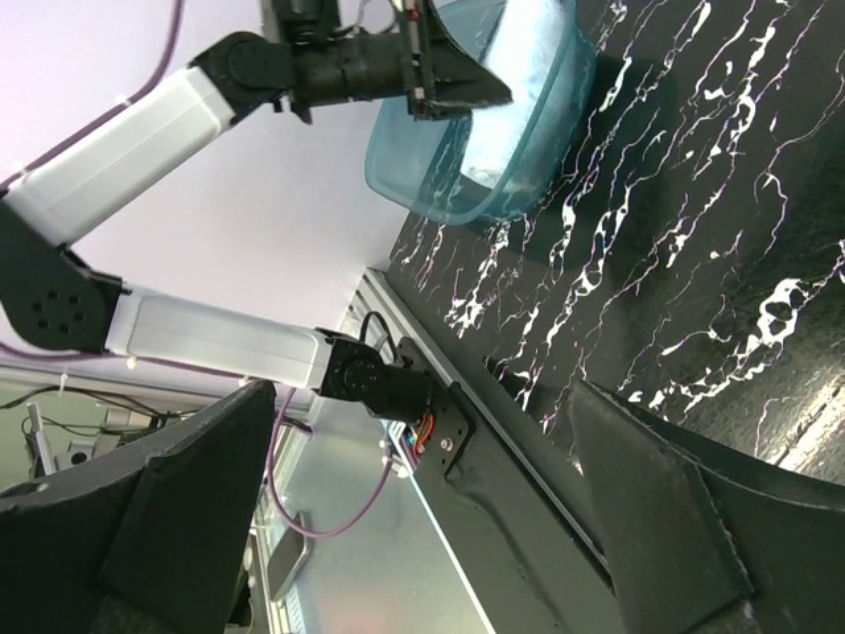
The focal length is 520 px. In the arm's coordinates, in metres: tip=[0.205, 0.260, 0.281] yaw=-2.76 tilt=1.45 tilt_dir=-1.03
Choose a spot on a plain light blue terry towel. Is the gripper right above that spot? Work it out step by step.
Plain light blue terry towel: pixel (532, 25)
Spot straight below the gripper: (818, 486)
Offset right in the picture ≈ -0.060 m
Offset up in the picture ≈ 0.412 m
Picture right, in the arm's axes = (cos(yaw), sin(yaw)) = (cos(-2.76), sin(-2.76)) = (-0.928, -0.372)
Picture up, in the arm's axes = (-sin(yaw), cos(yaw)) = (0.372, -0.928)
Move = offset right * picture right + offset up * picture up = -0.060 * (-0.928, -0.372) + 0.412 * (0.372, -0.928) = (0.209, -0.360) m
Goal = tip + move = (0.205, 0.260) + (0.209, -0.360) = (0.414, -0.100) m
Length of the move = sqrt(0.209^2 + (-0.360)^2) = 0.416 m
Lined up (within 0.02 m)? 0.416 >= 0.02, so no
